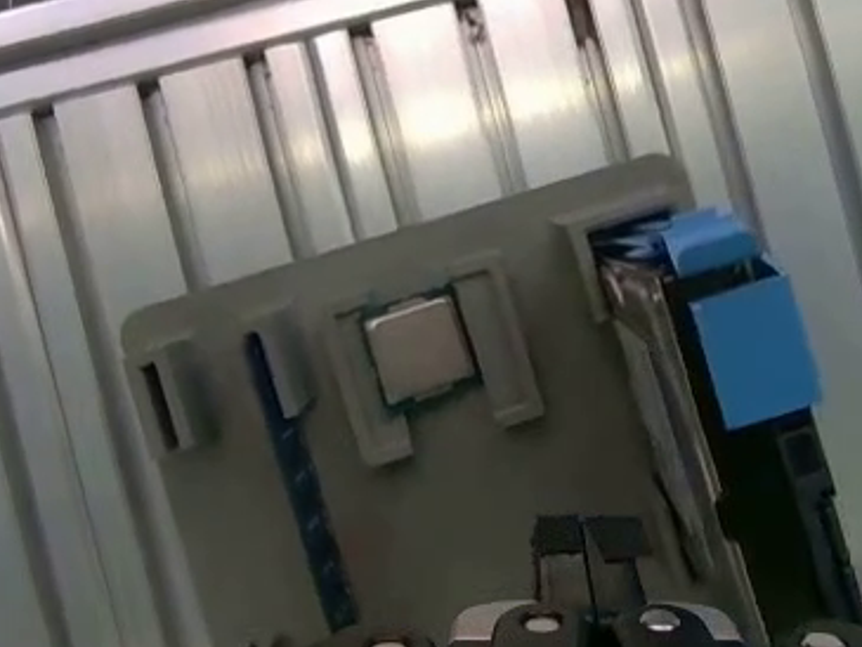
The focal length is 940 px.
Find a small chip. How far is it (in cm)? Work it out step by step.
Pixel: (416, 353)
Opposite edges: (405, 303), (434, 395)
Span in pixels = √((434 − 405)² + (395 − 303)²) = 96 px
Actual span ≈ 3.3 cm
Distance from the camera = focal length × actual span / span in pixels = 940 × 3.3 / 96 = 32.3 cm
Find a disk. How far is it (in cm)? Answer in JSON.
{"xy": [700, 374], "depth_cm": 18.6}
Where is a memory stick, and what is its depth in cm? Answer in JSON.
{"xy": [298, 475], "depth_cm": 31.5}
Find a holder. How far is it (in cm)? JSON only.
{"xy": [553, 242], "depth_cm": 33.2}
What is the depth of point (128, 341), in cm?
33.0
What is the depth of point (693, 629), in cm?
11.4
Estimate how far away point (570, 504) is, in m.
0.33
